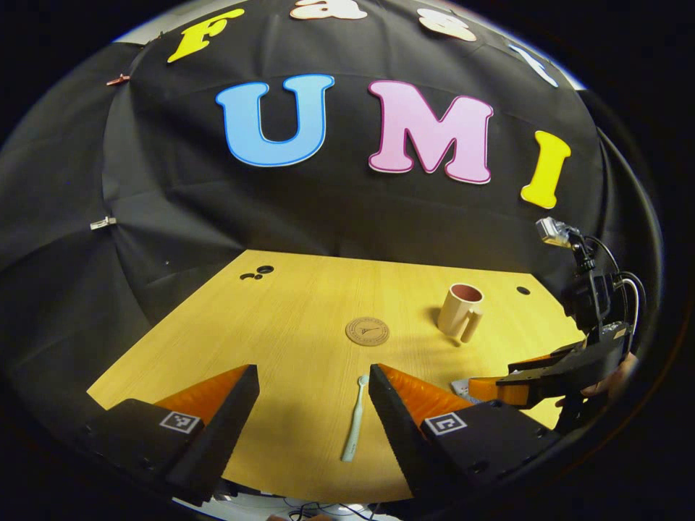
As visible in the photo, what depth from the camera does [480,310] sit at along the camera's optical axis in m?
0.373

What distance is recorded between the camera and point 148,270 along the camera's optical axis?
552mm

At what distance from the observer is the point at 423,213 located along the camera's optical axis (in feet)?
2.120

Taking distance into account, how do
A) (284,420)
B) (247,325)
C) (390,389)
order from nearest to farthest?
(390,389) < (284,420) < (247,325)

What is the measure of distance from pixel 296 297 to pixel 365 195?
0.364 metres

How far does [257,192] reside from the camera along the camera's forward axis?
617 millimetres

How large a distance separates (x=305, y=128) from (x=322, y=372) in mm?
615

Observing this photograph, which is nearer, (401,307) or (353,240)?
(401,307)

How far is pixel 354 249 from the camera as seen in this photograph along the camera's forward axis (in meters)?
0.730

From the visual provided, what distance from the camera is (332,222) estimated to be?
67.9 centimetres

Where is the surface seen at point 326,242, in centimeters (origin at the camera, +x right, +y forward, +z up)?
(-6.6, 72.5, 6.4)

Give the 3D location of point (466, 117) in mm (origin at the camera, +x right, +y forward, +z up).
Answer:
(348, 460, 443)

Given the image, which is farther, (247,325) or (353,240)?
(353,240)

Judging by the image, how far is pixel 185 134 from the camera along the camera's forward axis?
1.589 ft

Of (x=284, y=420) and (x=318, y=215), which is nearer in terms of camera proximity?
(x=284, y=420)

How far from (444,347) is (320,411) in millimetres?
271

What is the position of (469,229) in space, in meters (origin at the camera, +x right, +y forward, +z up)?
(0.384, 0.650, 0.112)

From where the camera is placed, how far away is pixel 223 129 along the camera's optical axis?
0.489 m

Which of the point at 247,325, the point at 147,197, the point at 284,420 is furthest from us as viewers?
the point at 147,197

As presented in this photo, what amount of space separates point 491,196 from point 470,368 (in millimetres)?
547

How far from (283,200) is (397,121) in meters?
0.408

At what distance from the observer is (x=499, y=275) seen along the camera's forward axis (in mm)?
725

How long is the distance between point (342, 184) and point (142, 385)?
0.689 metres
